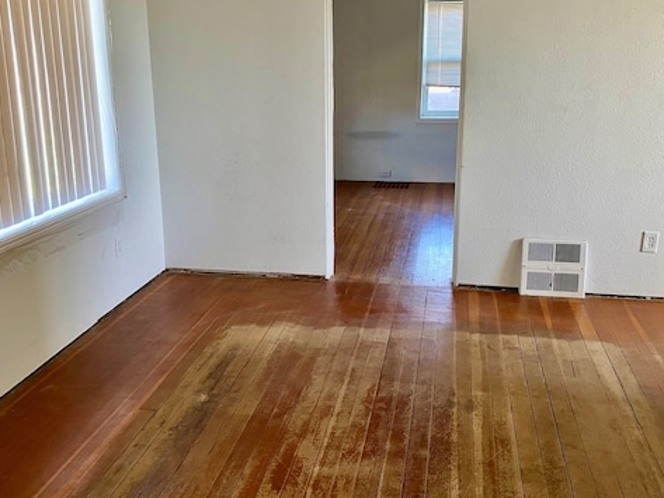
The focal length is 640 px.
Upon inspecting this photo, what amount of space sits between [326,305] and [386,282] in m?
0.53

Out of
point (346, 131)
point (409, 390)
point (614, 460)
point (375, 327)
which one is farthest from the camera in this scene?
point (346, 131)

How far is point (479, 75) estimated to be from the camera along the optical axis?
3587 mm

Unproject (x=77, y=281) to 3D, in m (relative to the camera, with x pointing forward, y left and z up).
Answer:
(3.19, 1.28, -0.16)

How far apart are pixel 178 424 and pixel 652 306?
2.69 metres

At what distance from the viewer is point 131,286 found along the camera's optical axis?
3.79 meters

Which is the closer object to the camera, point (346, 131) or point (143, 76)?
point (143, 76)

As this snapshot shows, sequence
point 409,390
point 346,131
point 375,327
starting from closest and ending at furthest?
point 409,390 < point 375,327 < point 346,131

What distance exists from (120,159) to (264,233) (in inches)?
40.8

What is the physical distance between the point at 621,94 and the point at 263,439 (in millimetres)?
2614

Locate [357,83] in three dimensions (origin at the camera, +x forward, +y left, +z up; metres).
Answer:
(7.07, -0.28, 1.84)

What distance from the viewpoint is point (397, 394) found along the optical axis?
2.73 metres

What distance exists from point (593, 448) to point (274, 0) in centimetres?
281

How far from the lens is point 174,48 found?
12.5 feet

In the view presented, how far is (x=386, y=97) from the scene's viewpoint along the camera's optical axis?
23.1ft

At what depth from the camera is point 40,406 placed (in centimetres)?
262

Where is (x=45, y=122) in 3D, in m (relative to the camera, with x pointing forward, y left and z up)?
(2.86, 1.30, 0.57)

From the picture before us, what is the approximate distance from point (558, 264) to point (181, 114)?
2432mm

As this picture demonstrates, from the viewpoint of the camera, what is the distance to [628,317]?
11.6 ft

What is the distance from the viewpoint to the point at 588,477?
220cm

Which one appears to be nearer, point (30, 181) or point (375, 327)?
point (30, 181)

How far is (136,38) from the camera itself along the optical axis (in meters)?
3.65

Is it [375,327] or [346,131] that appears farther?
[346,131]
